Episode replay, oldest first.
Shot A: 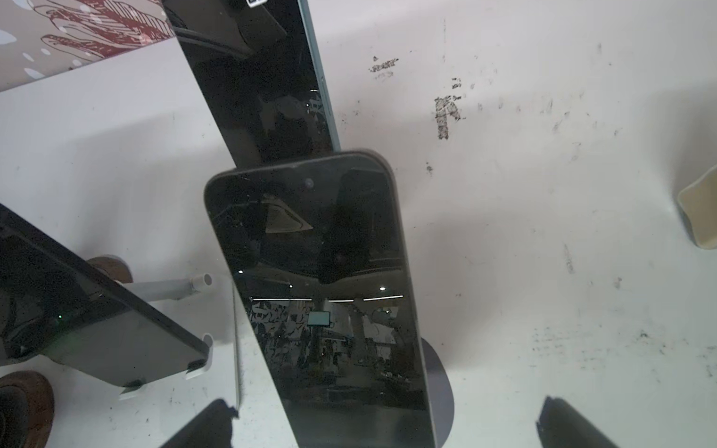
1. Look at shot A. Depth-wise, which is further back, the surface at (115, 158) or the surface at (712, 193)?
The surface at (115, 158).
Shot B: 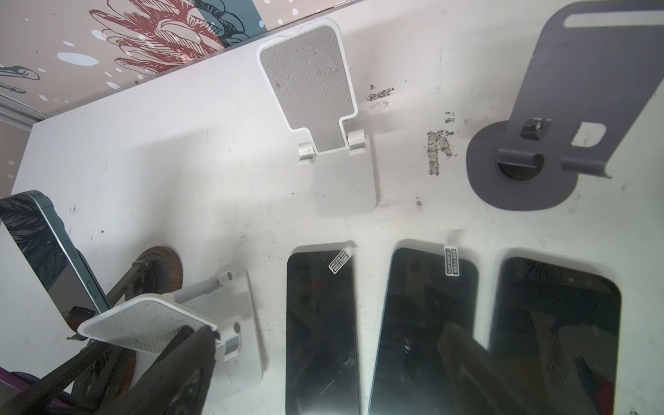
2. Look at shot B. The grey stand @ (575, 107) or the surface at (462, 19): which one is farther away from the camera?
The surface at (462, 19).
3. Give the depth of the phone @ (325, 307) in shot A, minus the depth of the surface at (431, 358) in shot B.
-6 cm.
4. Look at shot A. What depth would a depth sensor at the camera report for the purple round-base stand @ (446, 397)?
21 cm.
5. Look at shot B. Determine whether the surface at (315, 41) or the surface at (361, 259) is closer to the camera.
The surface at (315, 41).
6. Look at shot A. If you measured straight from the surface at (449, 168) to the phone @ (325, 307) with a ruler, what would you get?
19 cm.
